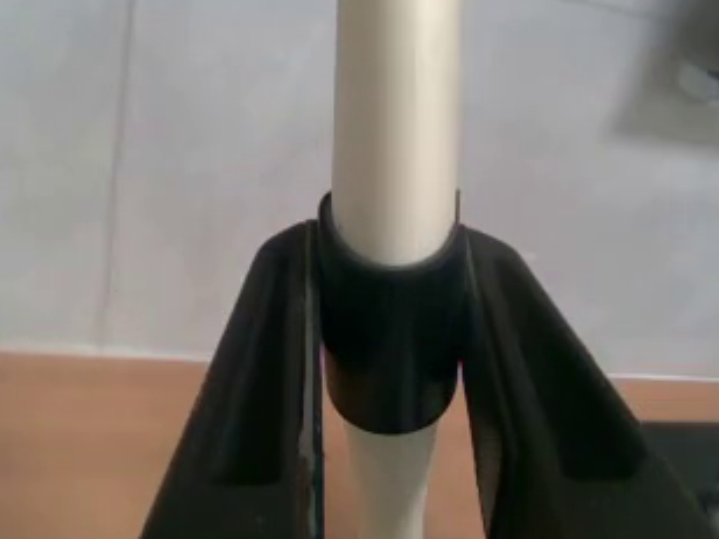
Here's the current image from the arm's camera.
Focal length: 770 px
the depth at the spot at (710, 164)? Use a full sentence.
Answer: In camera coordinates, the spot at (710, 164) has a depth of 73.4cm.
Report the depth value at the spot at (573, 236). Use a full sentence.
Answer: Judging by eye, the spot at (573, 236) is 76.4cm from the camera.
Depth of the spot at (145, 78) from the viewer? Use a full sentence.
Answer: The spot at (145, 78) has a depth from the camera of 59.3cm.
